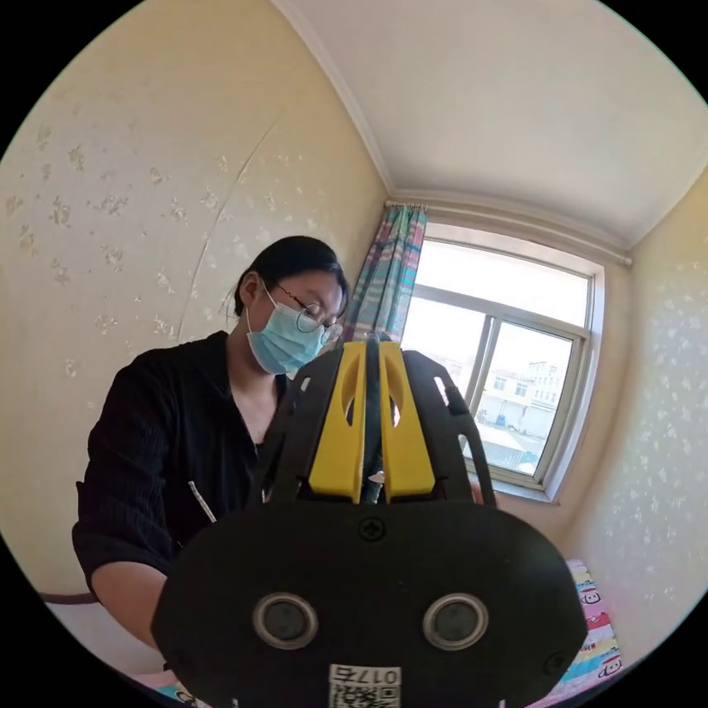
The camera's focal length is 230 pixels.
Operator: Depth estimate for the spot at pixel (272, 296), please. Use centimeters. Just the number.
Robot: 33.4
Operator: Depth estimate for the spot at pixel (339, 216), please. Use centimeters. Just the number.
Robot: 148.2
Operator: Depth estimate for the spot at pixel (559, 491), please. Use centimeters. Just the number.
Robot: 106.8
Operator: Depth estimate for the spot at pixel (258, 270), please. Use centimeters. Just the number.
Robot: 34.1
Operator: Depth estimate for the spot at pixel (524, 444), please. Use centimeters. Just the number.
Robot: 143.9
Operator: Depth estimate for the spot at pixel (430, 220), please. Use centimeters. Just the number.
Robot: 182.5
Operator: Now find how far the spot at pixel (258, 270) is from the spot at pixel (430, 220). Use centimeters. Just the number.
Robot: 201.7
